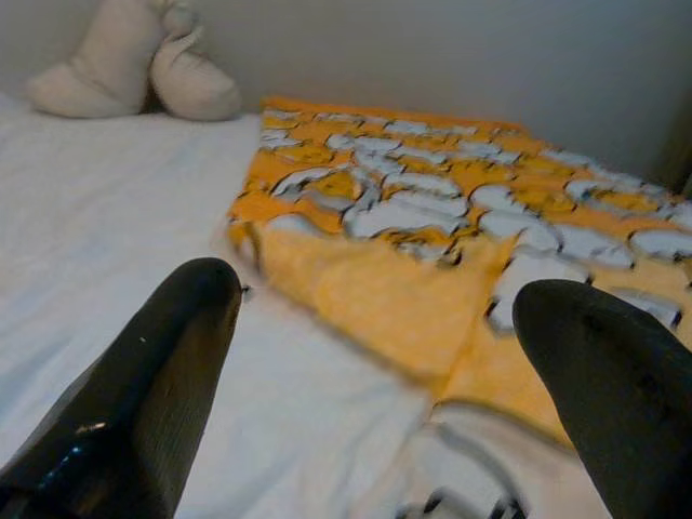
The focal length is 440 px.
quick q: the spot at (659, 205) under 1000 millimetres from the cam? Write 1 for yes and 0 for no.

1

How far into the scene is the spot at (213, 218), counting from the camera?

591 millimetres

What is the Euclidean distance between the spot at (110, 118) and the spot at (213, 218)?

630 millimetres

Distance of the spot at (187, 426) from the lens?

75 millimetres

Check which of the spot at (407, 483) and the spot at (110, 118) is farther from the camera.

the spot at (110, 118)

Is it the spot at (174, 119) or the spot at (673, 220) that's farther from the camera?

the spot at (174, 119)

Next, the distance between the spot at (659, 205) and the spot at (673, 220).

70 millimetres

